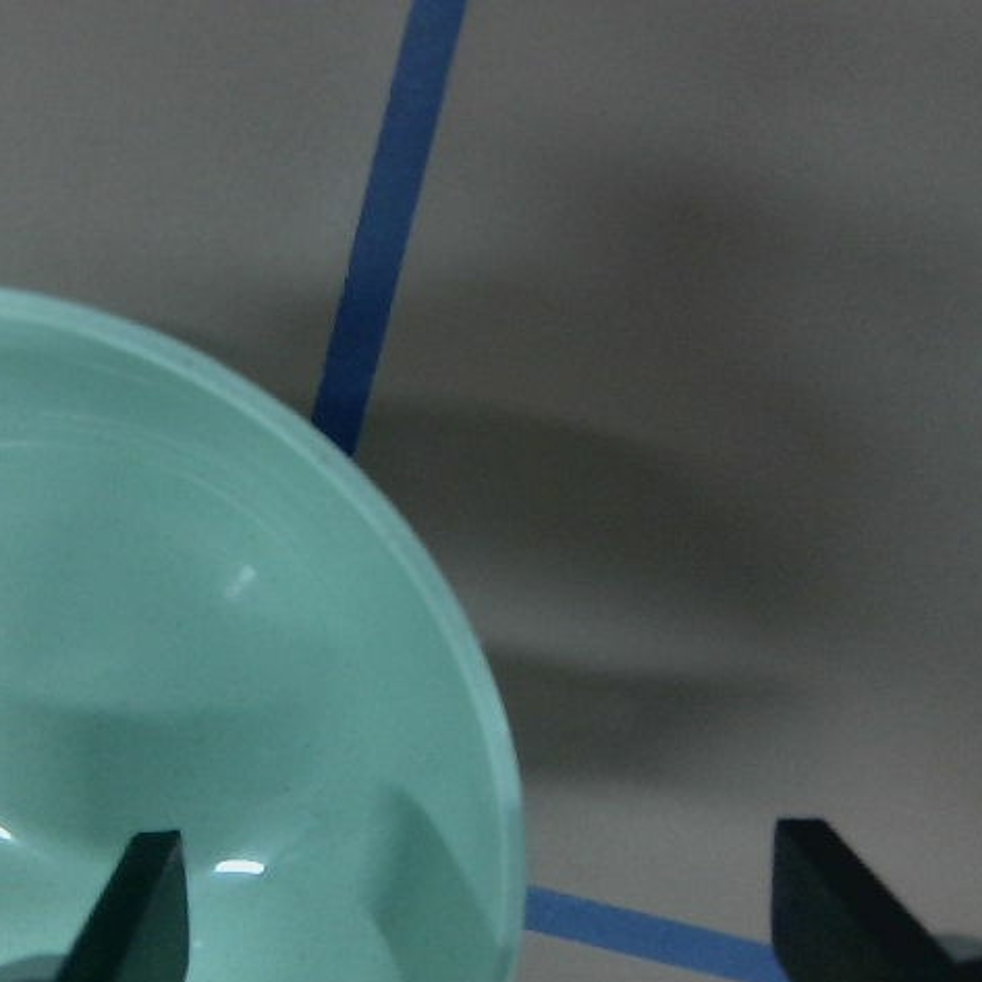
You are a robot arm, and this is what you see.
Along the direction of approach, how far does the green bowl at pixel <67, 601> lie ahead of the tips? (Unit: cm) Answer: Approximately 2.3 centimeters.
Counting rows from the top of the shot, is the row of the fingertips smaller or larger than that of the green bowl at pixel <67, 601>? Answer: Larger.
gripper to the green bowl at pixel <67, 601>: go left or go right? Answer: Left.
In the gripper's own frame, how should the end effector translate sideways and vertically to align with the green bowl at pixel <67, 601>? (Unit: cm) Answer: Left by 7.4 centimeters and up by 3.7 centimeters.
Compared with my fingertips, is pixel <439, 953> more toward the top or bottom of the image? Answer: Bottom.
